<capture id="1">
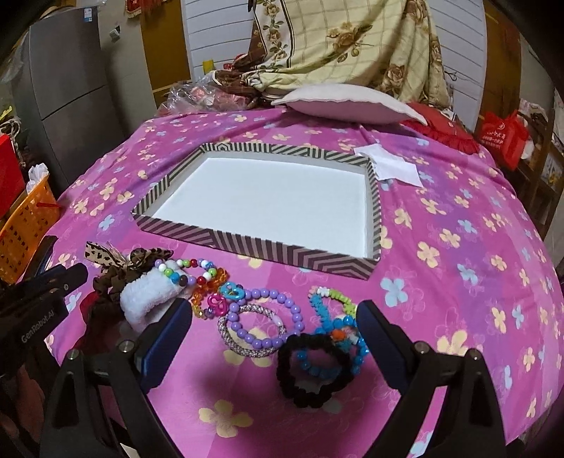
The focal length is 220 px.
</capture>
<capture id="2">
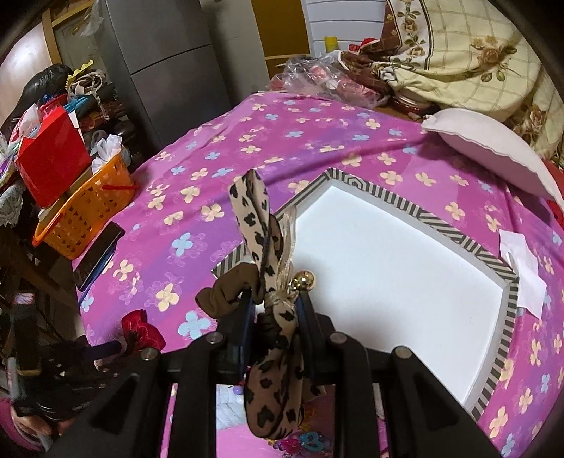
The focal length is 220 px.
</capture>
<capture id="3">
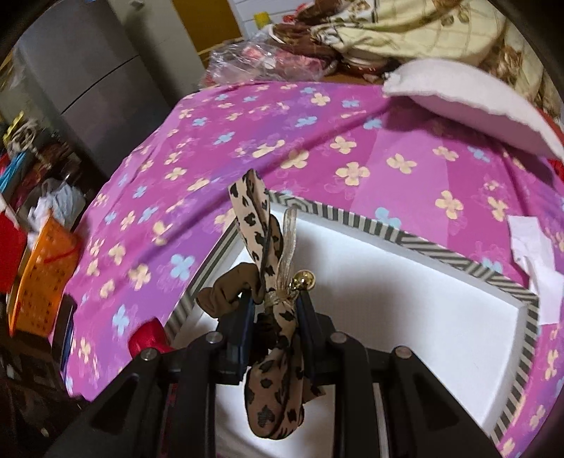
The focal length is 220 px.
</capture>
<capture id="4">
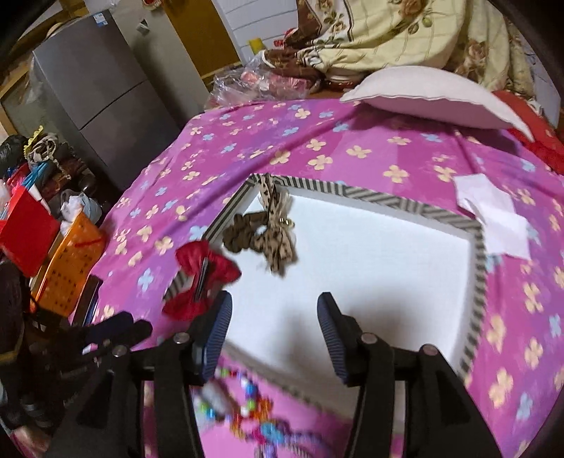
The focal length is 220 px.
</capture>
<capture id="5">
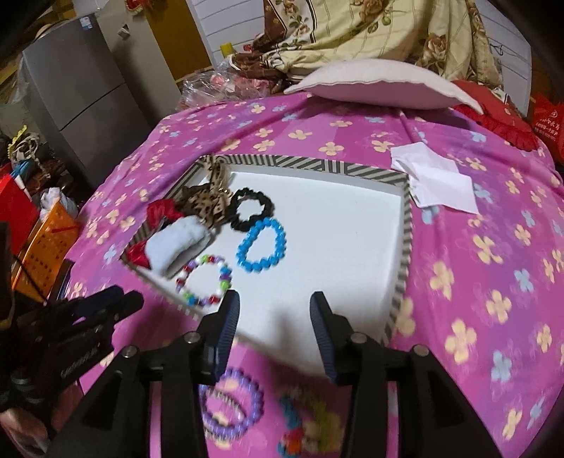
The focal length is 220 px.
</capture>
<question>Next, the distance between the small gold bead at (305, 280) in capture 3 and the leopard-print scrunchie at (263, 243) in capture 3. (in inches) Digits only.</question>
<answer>1.3</answer>
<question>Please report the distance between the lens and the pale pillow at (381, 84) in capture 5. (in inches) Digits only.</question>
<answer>11.6</answer>
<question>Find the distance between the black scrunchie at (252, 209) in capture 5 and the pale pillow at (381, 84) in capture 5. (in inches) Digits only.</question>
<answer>13.9</answer>
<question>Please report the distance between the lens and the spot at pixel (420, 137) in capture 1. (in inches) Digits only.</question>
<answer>19.6</answer>
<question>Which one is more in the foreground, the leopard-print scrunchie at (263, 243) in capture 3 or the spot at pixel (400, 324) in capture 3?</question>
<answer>leopard-print scrunchie at (263, 243) in capture 3</answer>
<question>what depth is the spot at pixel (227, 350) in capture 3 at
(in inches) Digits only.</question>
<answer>2.9</answer>
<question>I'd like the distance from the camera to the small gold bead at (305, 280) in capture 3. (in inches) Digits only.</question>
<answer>4.8</answer>
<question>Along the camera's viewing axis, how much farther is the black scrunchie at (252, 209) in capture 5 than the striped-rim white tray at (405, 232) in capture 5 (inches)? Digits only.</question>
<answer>4.0</answer>
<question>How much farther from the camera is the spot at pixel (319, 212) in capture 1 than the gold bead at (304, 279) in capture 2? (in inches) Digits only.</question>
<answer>6.9</answer>
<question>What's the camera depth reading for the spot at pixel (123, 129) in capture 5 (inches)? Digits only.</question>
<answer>40.0</answer>
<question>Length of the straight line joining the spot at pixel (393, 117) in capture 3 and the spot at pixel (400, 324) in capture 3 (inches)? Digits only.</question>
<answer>13.2</answer>
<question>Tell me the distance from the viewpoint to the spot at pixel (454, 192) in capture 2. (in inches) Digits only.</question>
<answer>11.1</answer>
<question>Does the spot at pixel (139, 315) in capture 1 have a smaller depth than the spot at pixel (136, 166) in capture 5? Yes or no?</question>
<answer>yes</answer>
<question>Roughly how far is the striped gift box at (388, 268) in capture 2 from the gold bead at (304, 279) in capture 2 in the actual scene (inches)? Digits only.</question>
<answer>6.4</answer>
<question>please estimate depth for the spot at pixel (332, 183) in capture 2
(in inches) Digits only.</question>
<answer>12.7</answer>
